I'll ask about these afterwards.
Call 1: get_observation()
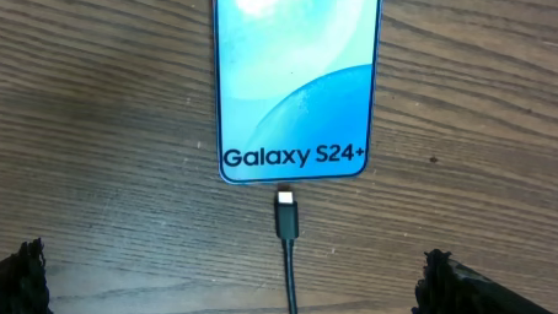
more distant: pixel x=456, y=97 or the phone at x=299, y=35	pixel x=456, y=97
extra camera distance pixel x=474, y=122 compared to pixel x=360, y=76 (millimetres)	31
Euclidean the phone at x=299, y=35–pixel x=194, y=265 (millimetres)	133
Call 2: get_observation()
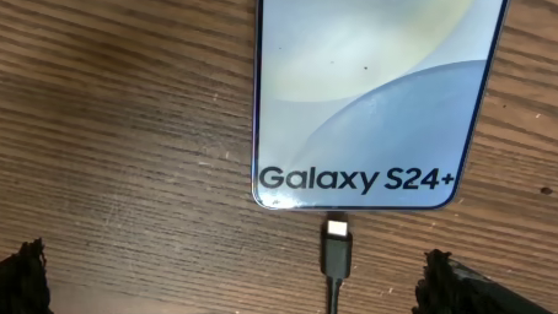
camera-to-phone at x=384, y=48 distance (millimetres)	127
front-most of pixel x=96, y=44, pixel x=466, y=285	pixel x=466, y=285
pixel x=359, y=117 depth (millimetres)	137
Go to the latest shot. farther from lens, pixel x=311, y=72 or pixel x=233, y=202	pixel x=233, y=202
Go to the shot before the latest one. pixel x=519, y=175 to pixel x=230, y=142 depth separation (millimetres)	49
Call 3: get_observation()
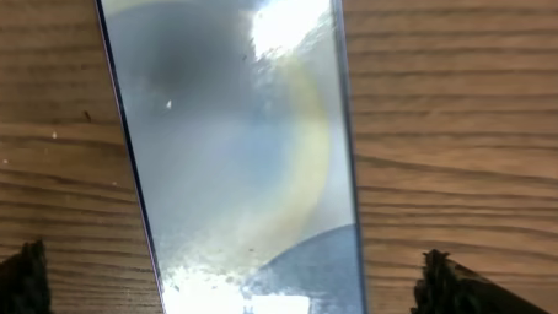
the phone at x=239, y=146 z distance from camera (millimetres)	135
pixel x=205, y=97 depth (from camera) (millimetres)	129
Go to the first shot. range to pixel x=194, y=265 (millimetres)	219
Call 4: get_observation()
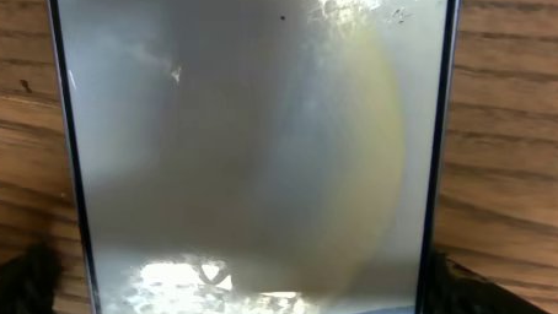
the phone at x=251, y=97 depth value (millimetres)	83
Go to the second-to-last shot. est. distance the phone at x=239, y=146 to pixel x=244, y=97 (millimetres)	17
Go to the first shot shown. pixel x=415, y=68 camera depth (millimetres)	205
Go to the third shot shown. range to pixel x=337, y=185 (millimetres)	144
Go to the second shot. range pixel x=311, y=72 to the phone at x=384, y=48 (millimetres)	24
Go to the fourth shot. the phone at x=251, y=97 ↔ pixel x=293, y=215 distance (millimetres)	29
